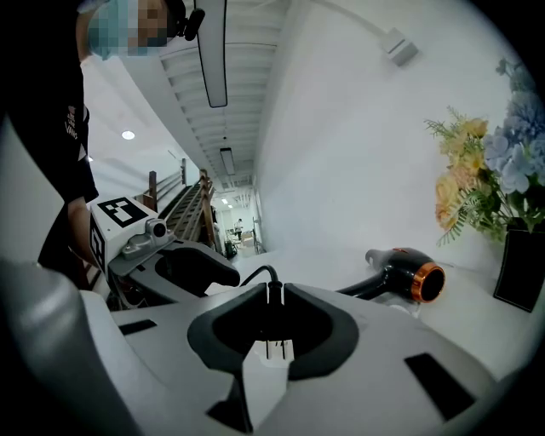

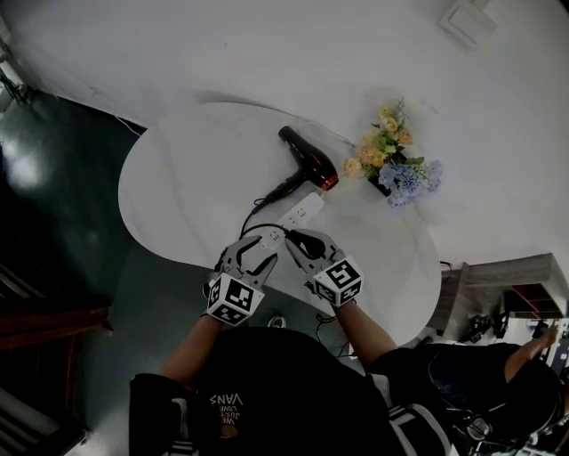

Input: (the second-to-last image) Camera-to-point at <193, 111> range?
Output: 1.34 meters
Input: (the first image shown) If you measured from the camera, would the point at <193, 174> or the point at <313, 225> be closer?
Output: the point at <313, 225>
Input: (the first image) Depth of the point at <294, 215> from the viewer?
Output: 1.19 meters
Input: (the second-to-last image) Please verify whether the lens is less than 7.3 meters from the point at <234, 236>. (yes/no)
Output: yes
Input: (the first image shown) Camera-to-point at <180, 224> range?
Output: 1.49 meters
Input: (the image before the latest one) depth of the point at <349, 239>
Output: 0.52 meters
